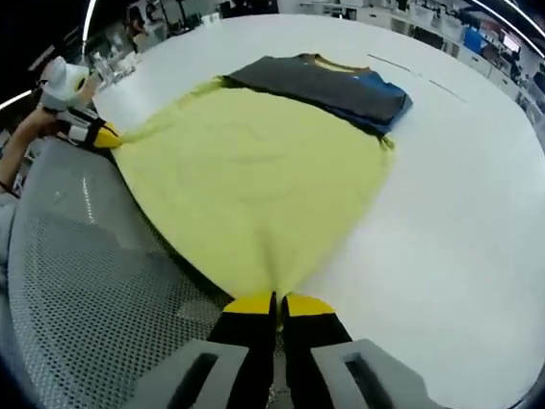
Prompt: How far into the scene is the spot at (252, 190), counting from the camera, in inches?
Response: The depth is 7.5 inches.

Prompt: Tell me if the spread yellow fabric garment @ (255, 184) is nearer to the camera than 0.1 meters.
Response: Nope

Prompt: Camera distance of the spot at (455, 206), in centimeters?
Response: About 16.4 centimeters.

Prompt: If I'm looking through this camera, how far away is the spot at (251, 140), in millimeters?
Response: The camera is 230 millimeters from the spot at (251, 140).

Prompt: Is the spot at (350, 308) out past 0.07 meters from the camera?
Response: Yep

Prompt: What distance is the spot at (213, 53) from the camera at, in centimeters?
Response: It's about 49.7 centimeters away.

